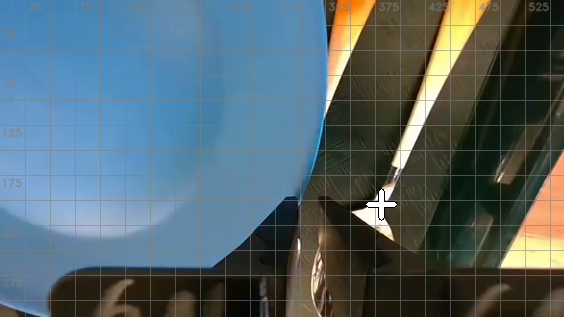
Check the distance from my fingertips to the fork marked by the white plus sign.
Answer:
3.7cm
